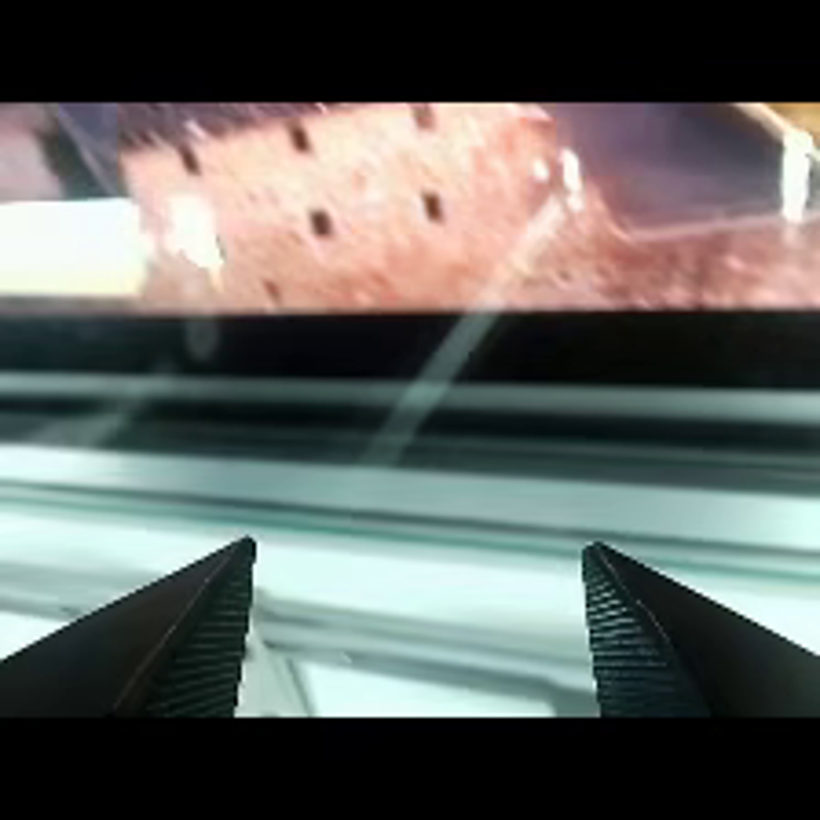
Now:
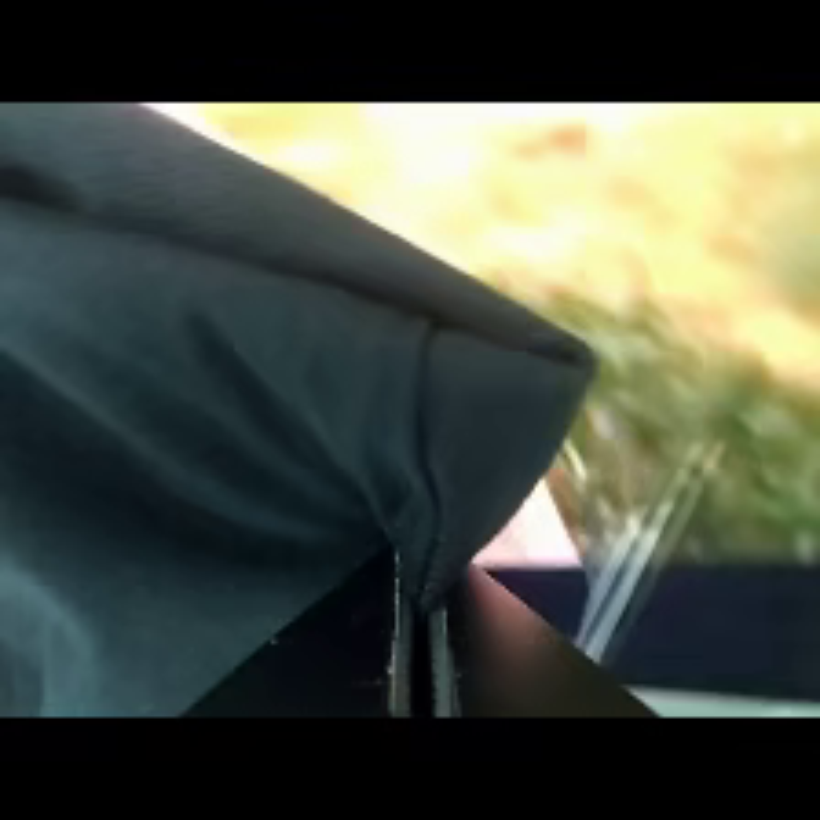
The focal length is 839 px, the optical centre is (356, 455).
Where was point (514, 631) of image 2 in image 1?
on the gripper
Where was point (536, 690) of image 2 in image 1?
on the gripper
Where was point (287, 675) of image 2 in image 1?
on the gripper
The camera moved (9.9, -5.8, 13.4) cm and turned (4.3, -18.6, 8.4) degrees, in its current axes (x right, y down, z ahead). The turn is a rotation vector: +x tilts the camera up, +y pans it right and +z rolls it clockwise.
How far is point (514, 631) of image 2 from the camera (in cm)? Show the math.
Same point in image 1: it moves with the camera, so can't triangulate
Depth ≈ 12.6 cm
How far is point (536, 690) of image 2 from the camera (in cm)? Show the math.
Same point in image 1: it moves with the camera, so can't triangulate
Depth ≈ 10.9 cm
